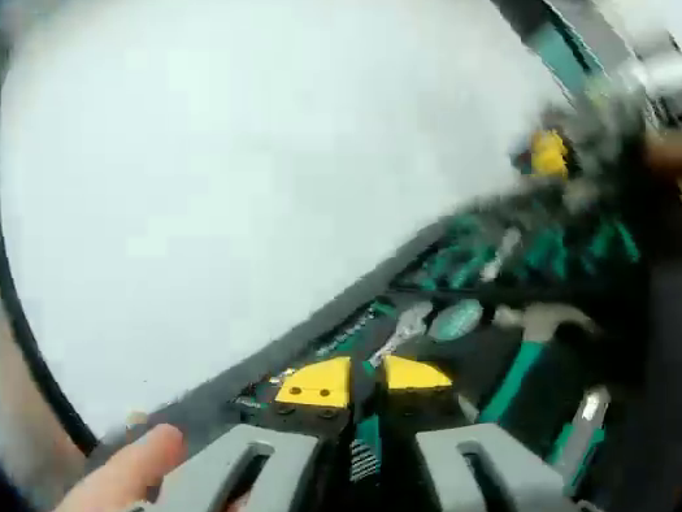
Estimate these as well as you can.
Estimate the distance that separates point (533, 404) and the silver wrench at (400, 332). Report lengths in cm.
19.3 cm
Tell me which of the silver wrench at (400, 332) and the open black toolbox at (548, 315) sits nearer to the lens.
The open black toolbox
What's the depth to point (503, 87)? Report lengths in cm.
114.7 cm
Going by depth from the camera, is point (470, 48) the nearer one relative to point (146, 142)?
No
